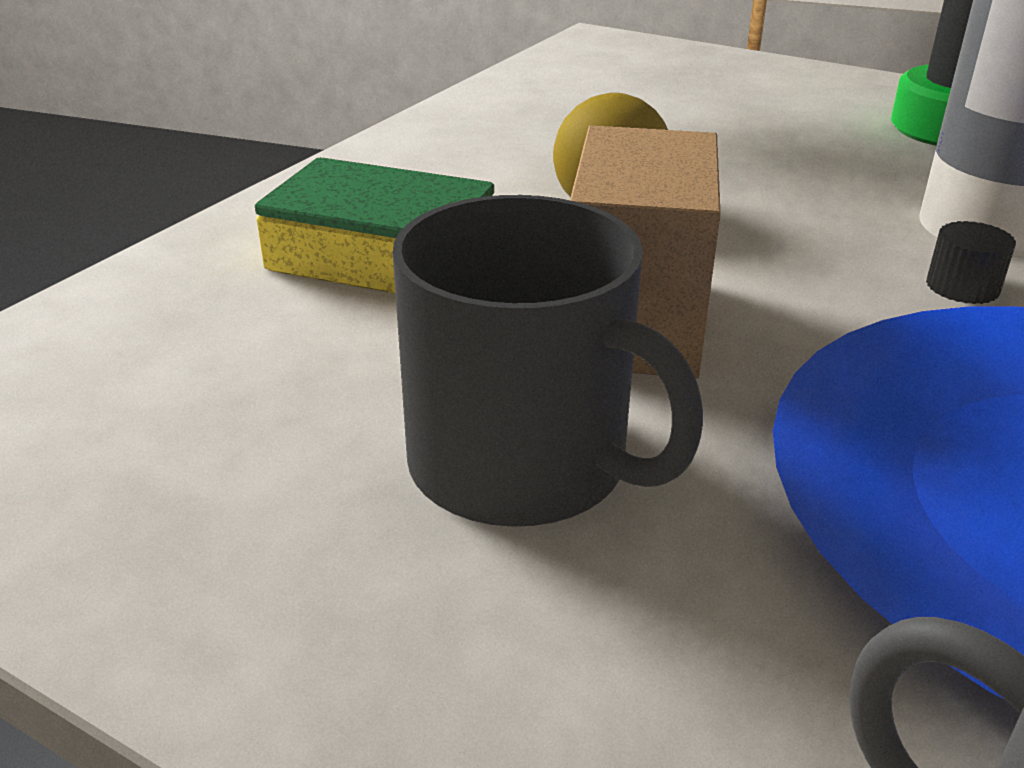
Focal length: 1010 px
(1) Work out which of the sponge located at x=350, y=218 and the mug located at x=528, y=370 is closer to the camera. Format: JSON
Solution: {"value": "mug"}
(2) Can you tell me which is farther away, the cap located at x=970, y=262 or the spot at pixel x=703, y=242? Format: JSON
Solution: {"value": "cap located at x=970, y=262"}
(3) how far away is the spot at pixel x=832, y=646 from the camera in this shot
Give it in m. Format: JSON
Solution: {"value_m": 0.317}
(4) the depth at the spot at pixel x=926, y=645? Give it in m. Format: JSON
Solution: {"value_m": 0.223}
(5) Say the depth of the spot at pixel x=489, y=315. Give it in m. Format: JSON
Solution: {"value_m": 0.314}
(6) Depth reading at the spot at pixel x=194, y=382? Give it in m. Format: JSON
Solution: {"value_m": 0.437}
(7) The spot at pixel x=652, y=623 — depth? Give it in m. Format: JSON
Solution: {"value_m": 0.325}
